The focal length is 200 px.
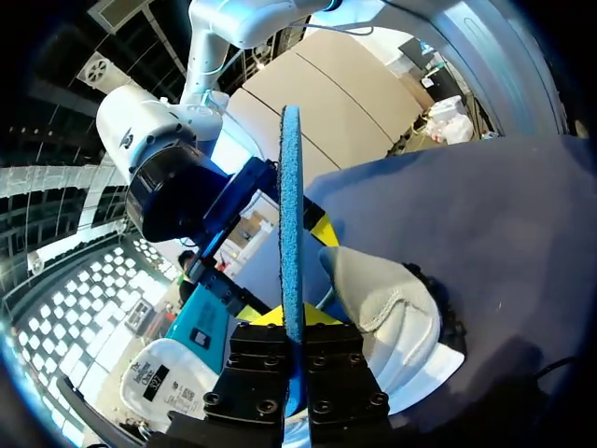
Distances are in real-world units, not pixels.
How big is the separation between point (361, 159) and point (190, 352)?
2379 millimetres

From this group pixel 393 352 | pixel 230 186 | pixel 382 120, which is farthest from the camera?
pixel 382 120

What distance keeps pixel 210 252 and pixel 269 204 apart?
2.049 m

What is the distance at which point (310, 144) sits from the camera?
2006 millimetres

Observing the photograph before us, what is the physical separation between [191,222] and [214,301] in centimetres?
56.2

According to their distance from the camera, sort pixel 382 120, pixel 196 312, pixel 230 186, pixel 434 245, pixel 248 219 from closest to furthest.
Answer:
pixel 230 186 < pixel 434 245 < pixel 196 312 < pixel 248 219 < pixel 382 120

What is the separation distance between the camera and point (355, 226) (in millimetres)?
347

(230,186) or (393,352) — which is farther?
(230,186)

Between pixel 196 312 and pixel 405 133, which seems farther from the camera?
pixel 405 133

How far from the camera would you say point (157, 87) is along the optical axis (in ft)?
9.369

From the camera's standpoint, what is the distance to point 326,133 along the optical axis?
6.548ft

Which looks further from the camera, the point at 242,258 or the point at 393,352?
the point at 242,258

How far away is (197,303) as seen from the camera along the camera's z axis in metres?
0.519

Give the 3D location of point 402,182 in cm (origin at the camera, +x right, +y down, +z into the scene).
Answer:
(18.6, -8.1, 30.6)

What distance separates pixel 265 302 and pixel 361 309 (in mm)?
400

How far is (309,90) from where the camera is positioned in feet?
6.012

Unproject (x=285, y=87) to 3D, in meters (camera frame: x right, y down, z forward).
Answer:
(-0.124, -1.573, 1.787)

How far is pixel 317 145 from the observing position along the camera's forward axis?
201.5 centimetres

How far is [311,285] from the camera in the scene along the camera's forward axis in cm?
33.5

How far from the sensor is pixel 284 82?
5.798 ft

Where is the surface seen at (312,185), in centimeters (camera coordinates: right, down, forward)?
(6.9, -19.9, 89.2)

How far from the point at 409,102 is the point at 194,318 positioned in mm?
3113

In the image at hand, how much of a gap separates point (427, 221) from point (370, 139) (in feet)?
7.520
